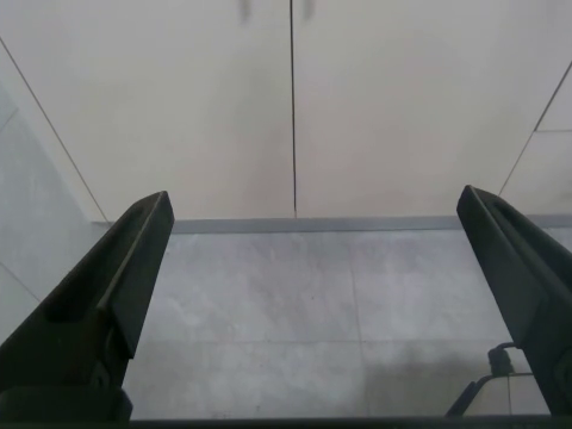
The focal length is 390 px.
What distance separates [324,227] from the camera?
39.14 inches

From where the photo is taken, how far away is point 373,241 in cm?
97.8

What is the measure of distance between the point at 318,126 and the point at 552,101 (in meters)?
0.385

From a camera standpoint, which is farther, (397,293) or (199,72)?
(397,293)

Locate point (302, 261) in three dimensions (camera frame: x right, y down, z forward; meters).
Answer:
(0.041, 0.115, 0.949)

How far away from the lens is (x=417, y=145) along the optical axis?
703mm

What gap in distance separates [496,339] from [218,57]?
2.478ft

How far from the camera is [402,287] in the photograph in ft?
2.905

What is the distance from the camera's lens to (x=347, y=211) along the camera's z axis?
847 mm

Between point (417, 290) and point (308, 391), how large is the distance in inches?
13.18

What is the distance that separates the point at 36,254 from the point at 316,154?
533 mm

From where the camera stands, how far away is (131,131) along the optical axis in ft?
2.229

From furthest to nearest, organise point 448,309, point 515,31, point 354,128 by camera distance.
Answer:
point 448,309, point 354,128, point 515,31

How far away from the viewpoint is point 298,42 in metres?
0.557

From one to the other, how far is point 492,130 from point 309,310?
20.12 inches

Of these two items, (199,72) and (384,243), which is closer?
(199,72)

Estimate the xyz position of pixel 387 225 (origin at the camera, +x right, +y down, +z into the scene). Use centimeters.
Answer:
(26.1, 2.9, 98.9)

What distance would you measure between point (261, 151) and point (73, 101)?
320 mm

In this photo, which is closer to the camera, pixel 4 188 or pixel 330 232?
pixel 4 188

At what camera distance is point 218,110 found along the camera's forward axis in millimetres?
646

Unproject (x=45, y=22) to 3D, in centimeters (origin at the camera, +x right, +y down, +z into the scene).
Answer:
(-33.0, -26.5, 53.6)

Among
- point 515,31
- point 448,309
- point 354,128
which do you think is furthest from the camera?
point 448,309

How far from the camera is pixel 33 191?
68.8cm
